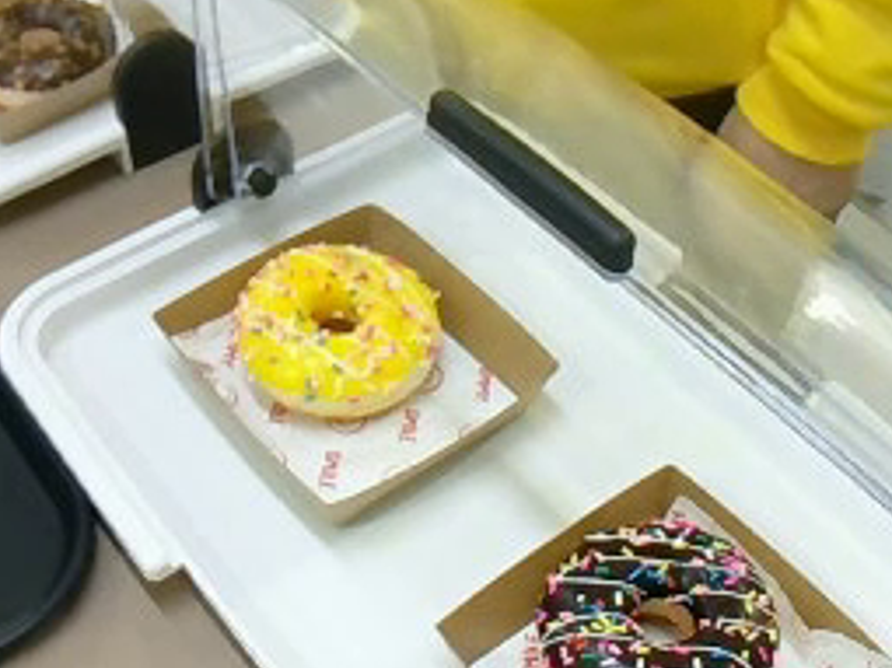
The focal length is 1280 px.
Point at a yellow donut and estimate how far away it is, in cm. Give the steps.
Location: (334, 320)
Opposite edges: (236, 332), (439, 332)
Size in pixels = 439 - 236 = 203 px
Physical size ≈ 9.3 cm
Depth = focal length · physical size / size in pixels = 1280 · 9.3 / 203 = 58.6 cm
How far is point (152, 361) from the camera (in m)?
0.629
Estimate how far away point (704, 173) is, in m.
0.449
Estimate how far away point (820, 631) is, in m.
0.488
